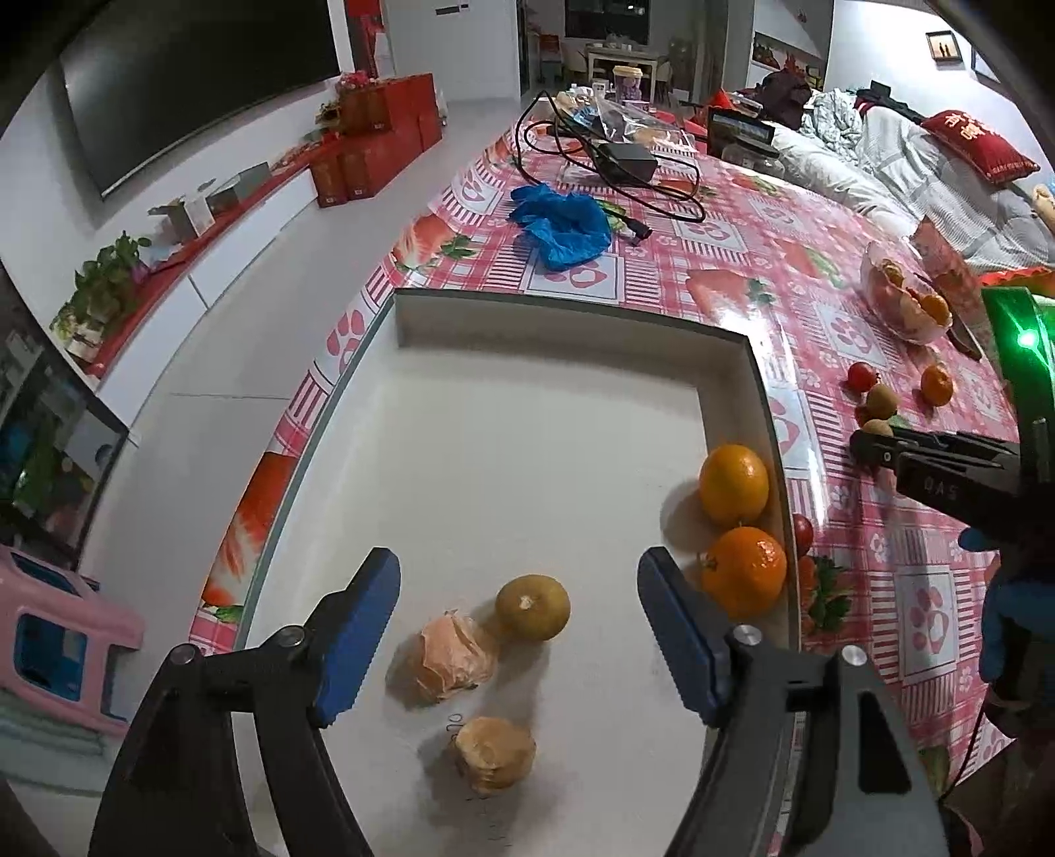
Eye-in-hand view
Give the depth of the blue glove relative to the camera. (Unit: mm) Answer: 308
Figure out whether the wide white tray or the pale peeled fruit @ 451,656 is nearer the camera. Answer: pale peeled fruit
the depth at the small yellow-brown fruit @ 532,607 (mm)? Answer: 135
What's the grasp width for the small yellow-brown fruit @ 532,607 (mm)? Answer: 28
